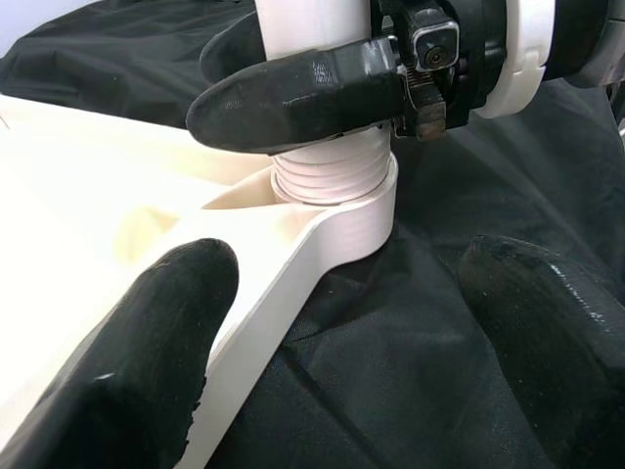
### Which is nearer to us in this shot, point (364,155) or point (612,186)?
point (364,155)

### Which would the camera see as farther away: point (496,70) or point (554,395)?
point (496,70)

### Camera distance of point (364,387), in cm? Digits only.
16.5

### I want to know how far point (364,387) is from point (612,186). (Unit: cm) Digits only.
17.9

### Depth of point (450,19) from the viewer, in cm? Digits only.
10.6

